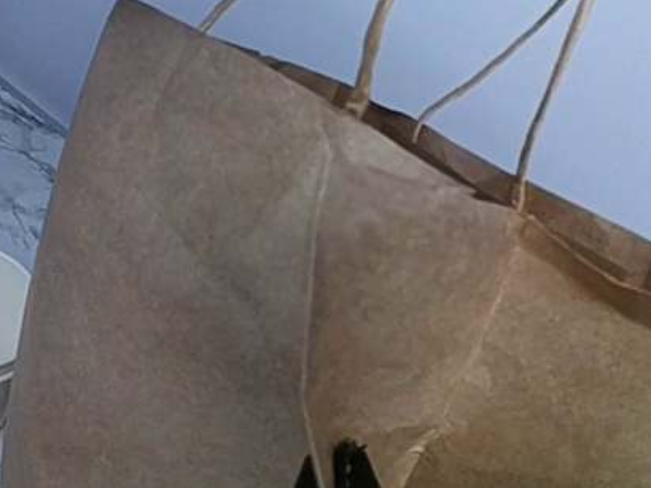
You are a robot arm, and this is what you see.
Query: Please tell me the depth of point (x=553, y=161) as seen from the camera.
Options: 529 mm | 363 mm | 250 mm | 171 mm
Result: 529 mm
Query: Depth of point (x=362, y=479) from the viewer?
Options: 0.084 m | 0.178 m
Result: 0.084 m
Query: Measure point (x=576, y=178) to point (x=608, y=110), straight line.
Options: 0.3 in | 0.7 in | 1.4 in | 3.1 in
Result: 3.1 in
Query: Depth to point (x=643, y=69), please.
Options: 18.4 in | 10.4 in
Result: 18.4 in
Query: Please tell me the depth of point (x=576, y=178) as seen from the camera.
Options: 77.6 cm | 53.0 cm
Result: 53.0 cm
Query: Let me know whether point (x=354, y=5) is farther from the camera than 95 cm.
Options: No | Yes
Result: No
